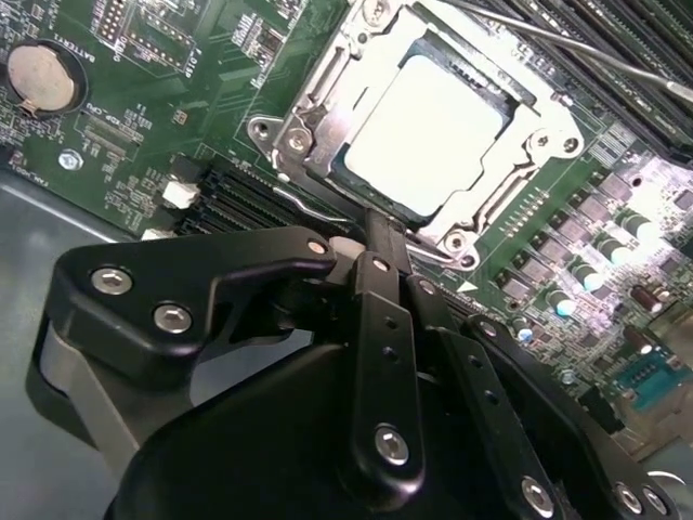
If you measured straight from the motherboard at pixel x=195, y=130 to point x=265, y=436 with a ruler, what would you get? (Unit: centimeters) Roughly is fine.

12 cm

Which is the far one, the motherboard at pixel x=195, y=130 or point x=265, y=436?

The motherboard at pixel x=195, y=130

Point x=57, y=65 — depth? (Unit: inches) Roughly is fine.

5 in

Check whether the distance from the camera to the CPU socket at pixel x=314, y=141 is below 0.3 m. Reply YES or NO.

YES

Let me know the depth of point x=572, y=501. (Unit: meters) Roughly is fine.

0.08 m

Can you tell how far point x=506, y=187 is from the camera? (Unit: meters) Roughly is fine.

0.16 m

